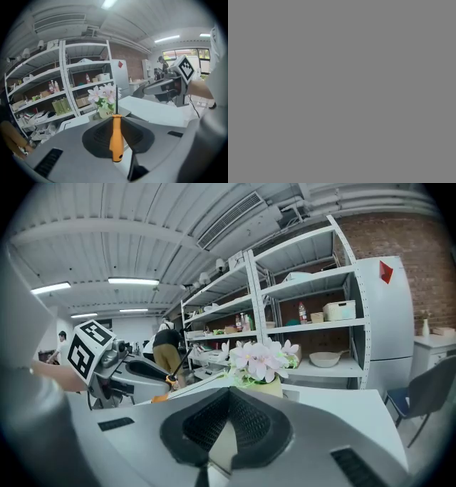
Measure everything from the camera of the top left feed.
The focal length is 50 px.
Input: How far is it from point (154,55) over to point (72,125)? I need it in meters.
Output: 5.009
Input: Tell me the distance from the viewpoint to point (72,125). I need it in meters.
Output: 0.309
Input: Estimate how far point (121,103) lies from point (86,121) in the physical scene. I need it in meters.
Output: 0.365
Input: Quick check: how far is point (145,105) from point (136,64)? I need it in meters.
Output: 2.878
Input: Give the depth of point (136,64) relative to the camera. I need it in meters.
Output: 2.662
